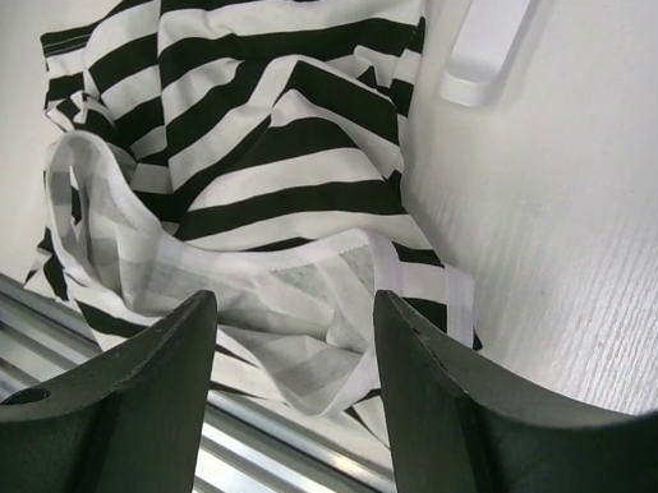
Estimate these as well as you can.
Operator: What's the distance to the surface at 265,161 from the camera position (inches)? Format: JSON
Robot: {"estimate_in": 10.8}
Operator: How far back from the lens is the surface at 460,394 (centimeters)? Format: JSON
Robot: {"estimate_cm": 7.8}
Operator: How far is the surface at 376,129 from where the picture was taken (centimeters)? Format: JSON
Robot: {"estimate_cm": 27.7}
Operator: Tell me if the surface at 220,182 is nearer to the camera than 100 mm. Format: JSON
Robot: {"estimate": false}
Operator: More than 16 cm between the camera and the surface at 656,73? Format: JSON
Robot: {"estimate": true}
